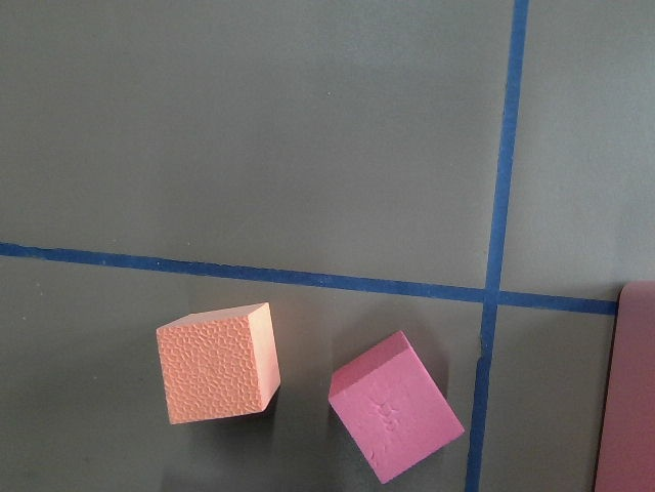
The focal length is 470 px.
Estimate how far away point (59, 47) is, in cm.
35.7
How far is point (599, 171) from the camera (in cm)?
33.4
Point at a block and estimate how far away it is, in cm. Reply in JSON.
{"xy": [385, 397], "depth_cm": 28.8}
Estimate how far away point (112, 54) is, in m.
0.35
